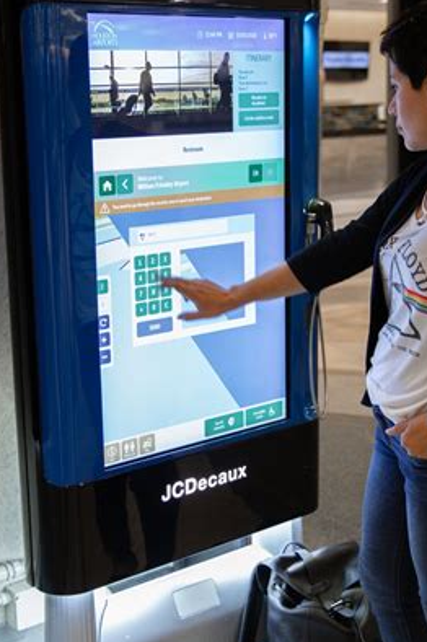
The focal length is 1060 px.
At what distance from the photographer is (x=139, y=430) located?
7.48ft

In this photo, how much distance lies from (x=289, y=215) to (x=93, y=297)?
23.5 inches

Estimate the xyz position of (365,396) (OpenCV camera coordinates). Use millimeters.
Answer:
(314, 156, 2183)

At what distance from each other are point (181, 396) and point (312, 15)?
901mm

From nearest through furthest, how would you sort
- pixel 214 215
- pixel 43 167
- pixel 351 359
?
1. pixel 43 167
2. pixel 214 215
3. pixel 351 359

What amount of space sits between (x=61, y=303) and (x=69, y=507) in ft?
1.38

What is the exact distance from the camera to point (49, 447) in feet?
6.94

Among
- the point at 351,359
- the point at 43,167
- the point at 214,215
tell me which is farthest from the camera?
the point at 351,359

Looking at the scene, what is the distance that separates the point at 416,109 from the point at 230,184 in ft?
1.82

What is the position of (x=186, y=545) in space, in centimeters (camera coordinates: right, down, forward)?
(-6, 50, 236)

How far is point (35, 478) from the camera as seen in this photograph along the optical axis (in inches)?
84.9

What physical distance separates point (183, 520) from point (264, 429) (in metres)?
0.30

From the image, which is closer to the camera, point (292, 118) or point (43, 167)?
point (43, 167)

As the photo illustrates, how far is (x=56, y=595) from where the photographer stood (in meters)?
2.21

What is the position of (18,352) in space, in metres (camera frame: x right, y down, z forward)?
(-0.39, 0.06, 2.13)

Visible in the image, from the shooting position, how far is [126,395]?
2.25m

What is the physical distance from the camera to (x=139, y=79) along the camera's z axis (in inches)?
83.2

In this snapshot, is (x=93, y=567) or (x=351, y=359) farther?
(x=351, y=359)

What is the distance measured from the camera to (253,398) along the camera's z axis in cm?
251

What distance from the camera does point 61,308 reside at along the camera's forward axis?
2047 millimetres

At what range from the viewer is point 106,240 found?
214cm

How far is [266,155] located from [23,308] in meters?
0.69

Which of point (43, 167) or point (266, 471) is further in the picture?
point (266, 471)
